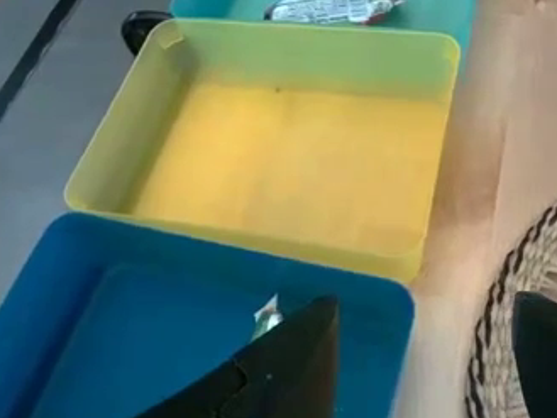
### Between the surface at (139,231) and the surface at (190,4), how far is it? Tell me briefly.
~23.4 cm

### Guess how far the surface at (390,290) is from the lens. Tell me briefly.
31.7 cm, roughly.

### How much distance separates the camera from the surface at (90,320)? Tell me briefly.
42.6 cm or so.

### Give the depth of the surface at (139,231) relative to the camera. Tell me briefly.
38.2 cm from the camera.

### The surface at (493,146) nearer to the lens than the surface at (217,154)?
yes

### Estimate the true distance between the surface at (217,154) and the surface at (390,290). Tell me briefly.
22.0 cm

